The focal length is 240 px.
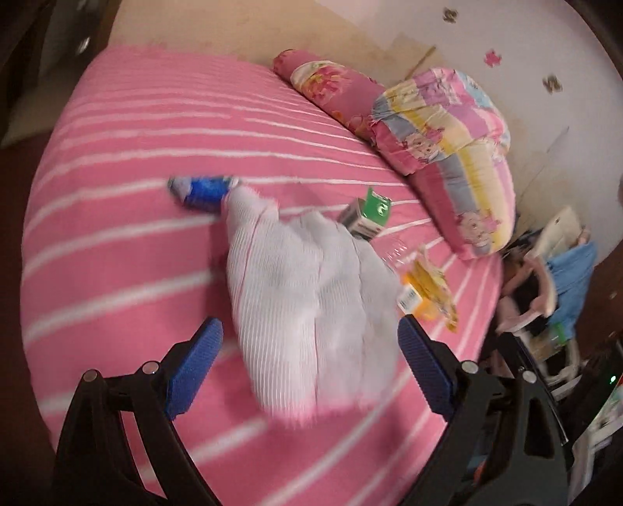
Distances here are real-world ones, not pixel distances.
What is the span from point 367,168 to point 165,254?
21.61 inches

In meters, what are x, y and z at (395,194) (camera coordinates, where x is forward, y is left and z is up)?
(0.591, -0.228, 0.157)

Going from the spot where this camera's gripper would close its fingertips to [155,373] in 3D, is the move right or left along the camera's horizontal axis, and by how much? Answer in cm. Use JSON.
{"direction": "left", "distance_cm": 5.4}

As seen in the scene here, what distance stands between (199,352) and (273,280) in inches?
2.76

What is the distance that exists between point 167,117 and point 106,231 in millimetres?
268

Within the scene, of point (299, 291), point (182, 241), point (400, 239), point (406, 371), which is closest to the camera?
point (299, 291)

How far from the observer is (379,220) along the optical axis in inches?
11.44

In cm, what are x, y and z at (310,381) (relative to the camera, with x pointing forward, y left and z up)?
(12.7, -0.1, -7.5)

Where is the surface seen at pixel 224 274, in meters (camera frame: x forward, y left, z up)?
(0.218, 0.081, -0.020)

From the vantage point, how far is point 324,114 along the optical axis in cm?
75.7

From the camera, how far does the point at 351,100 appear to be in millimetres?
707

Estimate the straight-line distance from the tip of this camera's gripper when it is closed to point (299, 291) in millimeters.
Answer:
24

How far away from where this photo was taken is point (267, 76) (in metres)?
0.802

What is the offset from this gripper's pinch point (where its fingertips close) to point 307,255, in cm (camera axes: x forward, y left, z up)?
(4.0, 0.1, 3.4)

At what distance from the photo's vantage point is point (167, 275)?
0.185m

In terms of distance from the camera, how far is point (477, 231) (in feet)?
1.738

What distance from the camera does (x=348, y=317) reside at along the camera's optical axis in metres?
0.164

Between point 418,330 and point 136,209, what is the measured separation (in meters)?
0.265

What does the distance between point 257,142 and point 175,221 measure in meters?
0.247

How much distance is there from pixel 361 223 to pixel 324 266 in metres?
0.130

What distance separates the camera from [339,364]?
5.69 inches

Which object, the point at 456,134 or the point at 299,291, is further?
the point at 456,134

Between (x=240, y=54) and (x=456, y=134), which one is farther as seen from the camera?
(x=240, y=54)

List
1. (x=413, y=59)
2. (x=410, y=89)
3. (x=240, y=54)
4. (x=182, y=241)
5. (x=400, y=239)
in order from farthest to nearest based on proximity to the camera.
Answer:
1. (x=413, y=59)
2. (x=240, y=54)
3. (x=410, y=89)
4. (x=400, y=239)
5. (x=182, y=241)

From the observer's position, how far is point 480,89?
0.481m

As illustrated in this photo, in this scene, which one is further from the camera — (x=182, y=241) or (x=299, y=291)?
(x=182, y=241)

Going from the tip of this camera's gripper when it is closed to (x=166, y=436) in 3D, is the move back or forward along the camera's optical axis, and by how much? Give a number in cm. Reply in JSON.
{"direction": "back", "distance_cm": 9.0}
